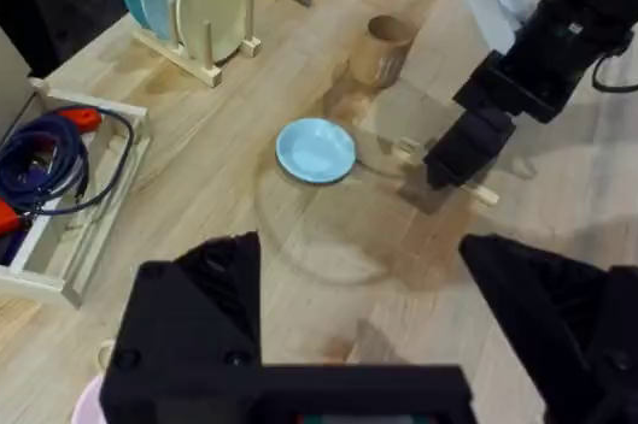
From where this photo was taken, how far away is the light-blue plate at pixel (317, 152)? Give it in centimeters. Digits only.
44.1
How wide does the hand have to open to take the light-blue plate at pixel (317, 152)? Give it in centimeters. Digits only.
8.0
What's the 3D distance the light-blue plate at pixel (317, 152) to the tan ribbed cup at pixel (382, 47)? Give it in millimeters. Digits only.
130
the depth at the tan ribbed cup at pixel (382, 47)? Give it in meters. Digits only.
0.453
